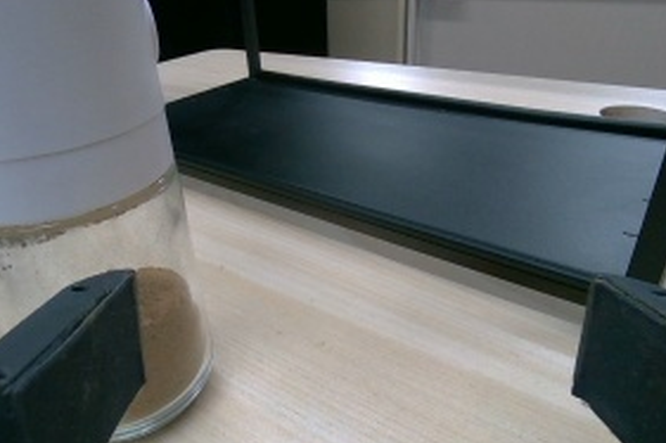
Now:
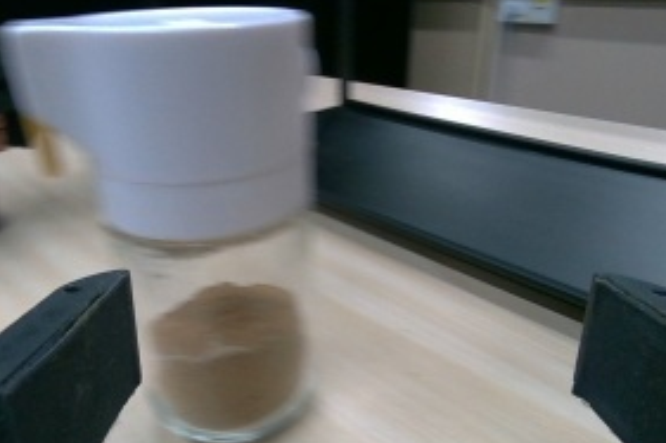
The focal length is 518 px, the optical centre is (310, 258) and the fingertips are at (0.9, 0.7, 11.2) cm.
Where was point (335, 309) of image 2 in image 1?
[238, 284]
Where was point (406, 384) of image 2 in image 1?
[319, 356]
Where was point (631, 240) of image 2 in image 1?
[536, 189]
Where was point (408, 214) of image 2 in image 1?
[318, 182]
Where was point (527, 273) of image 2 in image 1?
[442, 232]
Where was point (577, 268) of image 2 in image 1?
[488, 223]
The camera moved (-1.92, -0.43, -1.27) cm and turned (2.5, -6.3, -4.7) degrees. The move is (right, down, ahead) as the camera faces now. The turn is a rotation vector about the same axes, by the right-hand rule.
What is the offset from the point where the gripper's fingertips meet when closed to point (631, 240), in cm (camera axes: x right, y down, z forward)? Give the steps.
In image 1: (536, 189)
Lens distortion: small, but there's too little parallax to triangulate reliably
Estimated depth ≈ 26.9 cm
Right of the camera ≈ 16.9 cm
Down from the camera ≈ -0.9 cm
From the fingertips = (right, down, depth) - fingertips = (16.9, -0.9, 26.9) - (0.9, 0.7, 11.2) = (16.0, -1.6, 15.7) cm
Between the fingers? no
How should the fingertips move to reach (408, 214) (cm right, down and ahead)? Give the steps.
In image 1: (318, 182)
Lens distortion: small
With the camera's turn undone = (318, 182) rotated by (-2.5, 6.3, 4.7) degrees = (380, 208)
Parallax in x = 380 - 408 = -28 px
Pixels from centre = 380 - 310 = 70 px
Depth = (focal length * move right - pixels from centre * move ahead) / parallax = (518 * (-1.92) - 70 * (-1.27)) / (-28) = (-994.56 - (-88.9)) / (-28) = -905.66 / (-28) = 32.3 cm
Right of the camera = (x - centre x) * depth / focal length = (408 - 310) * 32.3 / 518 = 6.1 cm
Down from the camera = (y - centre y) * depth / focal length = (214 - 258) * 32.3 / 518 = -2.7 cm
From the fingertips = (right, down, depth) - fingertips = (6.1, -2.7, 32.3) - (0.9, 0.7, 11.2) = (5.2, -3.4, 21.1) cm
Between the fingers? no
